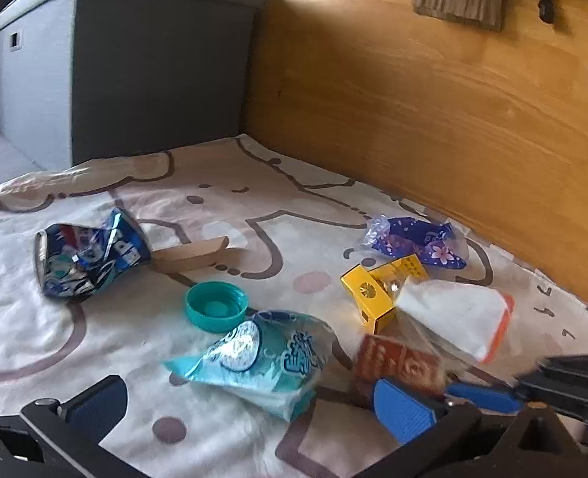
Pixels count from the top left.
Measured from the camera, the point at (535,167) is 443 mm away.
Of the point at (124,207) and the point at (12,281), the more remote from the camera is the point at (124,207).
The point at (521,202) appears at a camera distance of 468 mm.
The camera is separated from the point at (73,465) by 54 mm.
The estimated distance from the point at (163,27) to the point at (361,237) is 430 mm.
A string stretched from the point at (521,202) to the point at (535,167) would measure 55 mm.
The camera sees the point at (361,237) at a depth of 473 mm.
